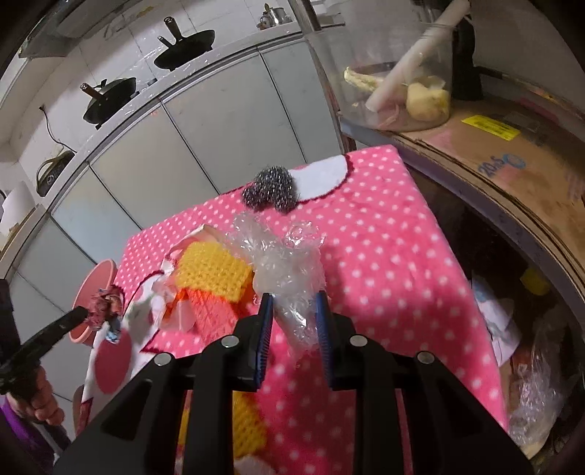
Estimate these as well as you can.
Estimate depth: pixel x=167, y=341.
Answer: Around 21.0 cm.
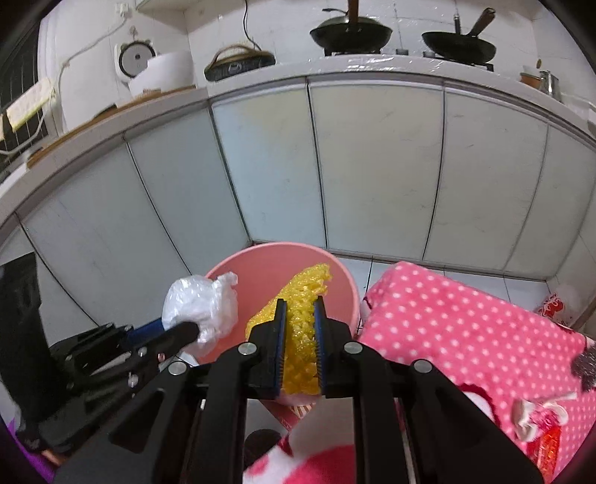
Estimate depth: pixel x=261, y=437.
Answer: Around 43.9 cm.
